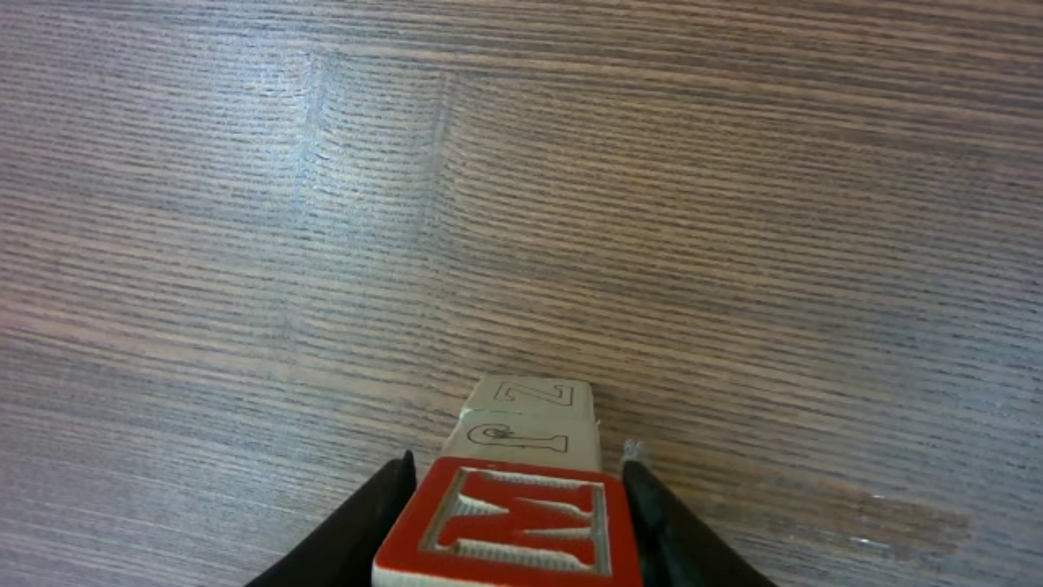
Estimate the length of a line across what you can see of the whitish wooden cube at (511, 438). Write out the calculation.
True span: about 2.8 cm
Edge pixels: (452, 434), (598, 446)
Span in the image = sqrt((598 - 452)^2 + (446 - 434)^2) = 146 px
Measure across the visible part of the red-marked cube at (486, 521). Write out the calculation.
True span: about 3.1 cm
Edge pixels: (396, 521), (629, 521)
Span in the image = 629 - 396 = 233 px
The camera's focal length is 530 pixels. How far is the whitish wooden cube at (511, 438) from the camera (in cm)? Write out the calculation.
Distance from the camera = focal length * true span / span in the image = 530 * 2.8 / 146 = 10.2 cm
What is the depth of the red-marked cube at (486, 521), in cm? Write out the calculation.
Distance from the camera = focal length * true span / span in the image = 530 * 3.1 / 233 = 7.1 cm
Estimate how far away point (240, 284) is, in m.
0.155
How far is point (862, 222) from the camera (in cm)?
13.4
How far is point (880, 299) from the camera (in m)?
0.136
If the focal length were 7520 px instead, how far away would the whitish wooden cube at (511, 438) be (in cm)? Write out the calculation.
Distance from the camera = focal length * true span / span in the image = 7520 * 2.8 / 146 = 144.2 cm
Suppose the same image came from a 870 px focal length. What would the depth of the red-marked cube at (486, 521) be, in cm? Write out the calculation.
Distance from the camera = focal length * true span / span in the image = 870 * 3.1 / 233 = 11.6 cm
